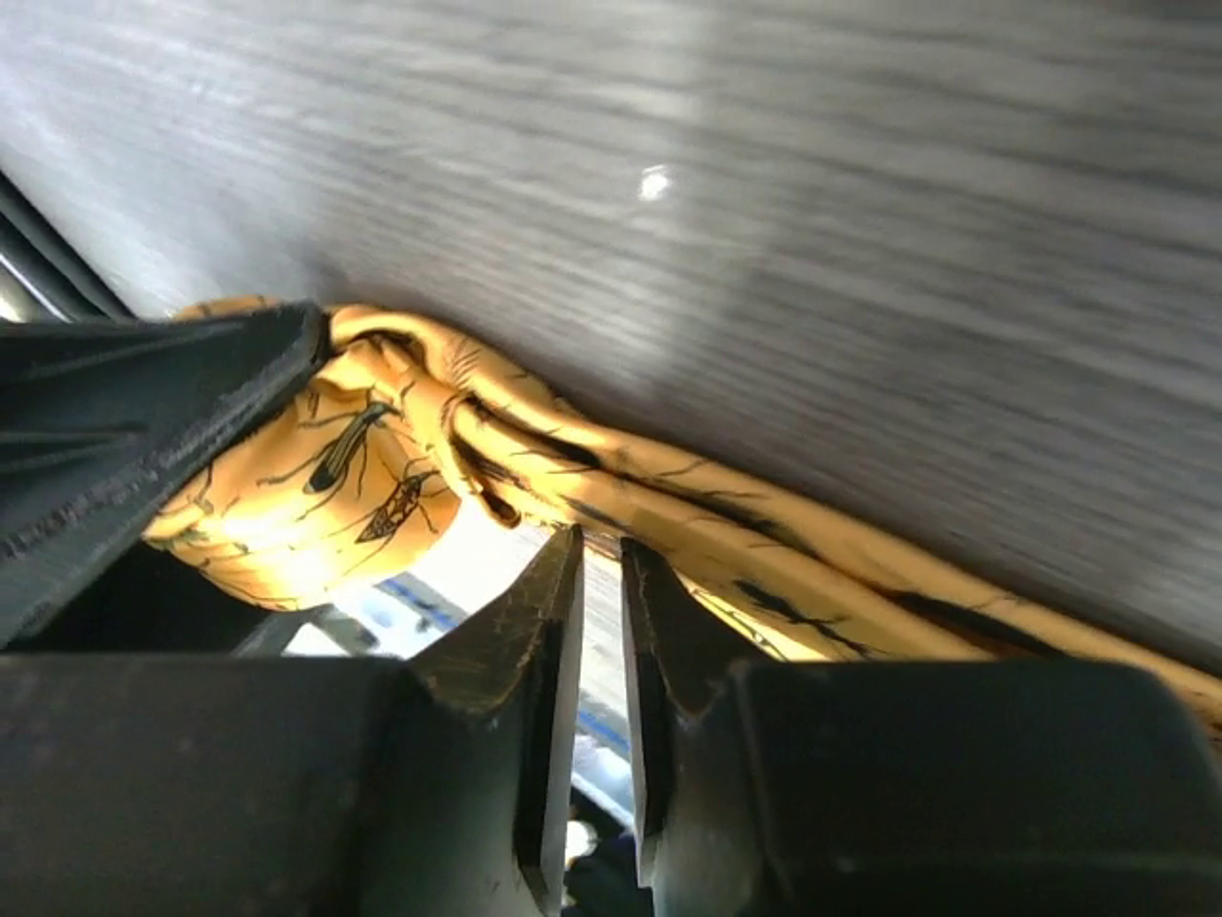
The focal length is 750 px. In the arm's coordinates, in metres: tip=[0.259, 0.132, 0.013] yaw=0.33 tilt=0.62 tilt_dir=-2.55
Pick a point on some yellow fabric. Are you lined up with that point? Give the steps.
Yellow fabric: at (417, 421)
Going straight down, the gripper lands at: (599, 547)
Error right in the image ≈ -0.035 m
Error up in the image ≈ 0.025 m
Image right, in the arm's axes = (cos(yaw), sin(yaw)) = (cos(0.33), sin(0.33)) = (0.946, 0.324)
Image up, in the arm's axes = (-sin(yaw), cos(yaw)) = (-0.324, 0.946)
Move = error right × image right + error up × image up = -0.035 × (0.946, 0.324) + 0.025 × (-0.324, 0.946) = (-0.041, 0.012) m
Target = tip + move = (0.259, 0.132) + (-0.041, 0.012) = (0.218, 0.144) m
Distance to move = √((-0.041)² + 0.012²) = 0.043 m
Lined up (within 0.02 m)? 0.043 ≥ 0.02, so no
